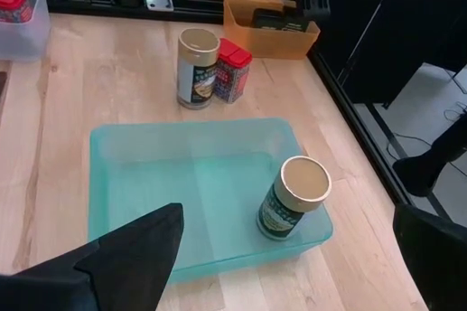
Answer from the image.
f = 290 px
To grasp the teal tray at (203, 165), the jaws have to slide left.
Only counting the approach direction, the teal tray at (203, 165) is forward of the fingertip plane by 0.298m.
